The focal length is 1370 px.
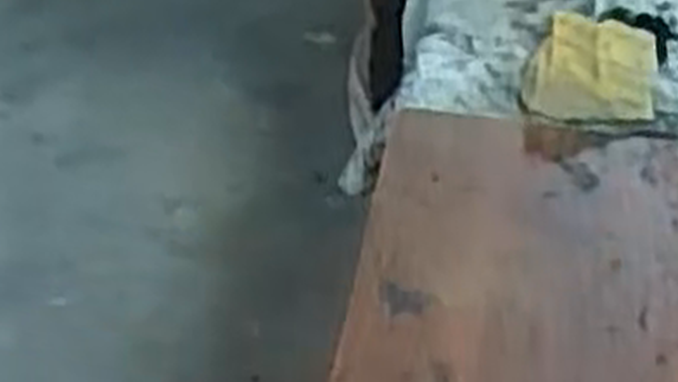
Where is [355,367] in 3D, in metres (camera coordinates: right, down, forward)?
(0.007, 0.080, 0.634)

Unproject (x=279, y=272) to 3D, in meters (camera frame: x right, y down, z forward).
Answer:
(-0.076, 0.103, 1.757)

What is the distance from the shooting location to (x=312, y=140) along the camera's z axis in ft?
6.491

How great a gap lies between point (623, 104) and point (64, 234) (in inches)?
51.91

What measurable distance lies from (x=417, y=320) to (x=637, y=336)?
4.08 inches

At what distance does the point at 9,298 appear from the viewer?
1847mm

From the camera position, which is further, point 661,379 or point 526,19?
point 526,19

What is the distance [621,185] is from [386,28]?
1.237 feet

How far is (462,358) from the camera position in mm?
638

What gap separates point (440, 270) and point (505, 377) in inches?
2.59

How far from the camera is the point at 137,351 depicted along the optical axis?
1788 mm

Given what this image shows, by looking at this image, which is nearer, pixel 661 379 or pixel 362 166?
pixel 661 379

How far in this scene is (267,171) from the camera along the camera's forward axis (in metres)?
1.967

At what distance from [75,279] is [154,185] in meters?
0.203

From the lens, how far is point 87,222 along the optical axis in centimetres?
195.8

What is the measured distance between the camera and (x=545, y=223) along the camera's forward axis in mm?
706

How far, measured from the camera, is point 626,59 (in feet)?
2.512

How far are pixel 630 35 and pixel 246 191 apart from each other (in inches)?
47.61

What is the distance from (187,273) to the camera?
6.024 ft

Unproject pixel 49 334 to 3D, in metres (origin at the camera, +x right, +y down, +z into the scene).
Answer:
(-0.381, 0.188, 1.812)
